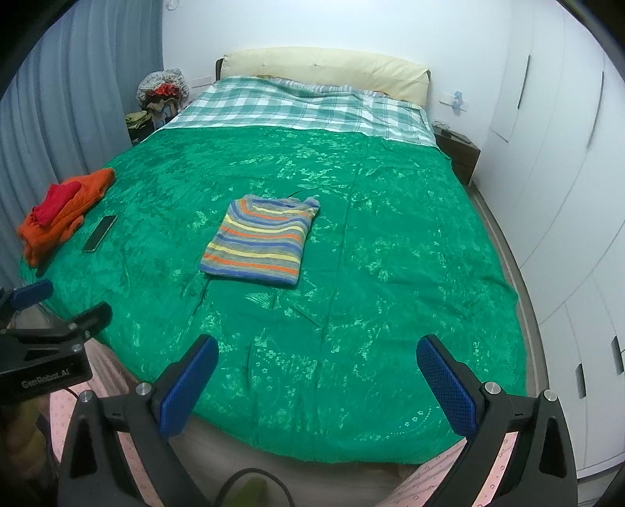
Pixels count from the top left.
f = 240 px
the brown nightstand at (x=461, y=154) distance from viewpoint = 142.1 cm
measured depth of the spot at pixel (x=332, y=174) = 71.7 cm
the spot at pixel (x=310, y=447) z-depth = 25.7 cm
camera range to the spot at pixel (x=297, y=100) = 132.1 cm
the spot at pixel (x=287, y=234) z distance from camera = 48.4 cm
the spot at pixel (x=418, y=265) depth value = 46.7 cm
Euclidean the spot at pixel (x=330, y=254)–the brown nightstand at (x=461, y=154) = 164.4 cm
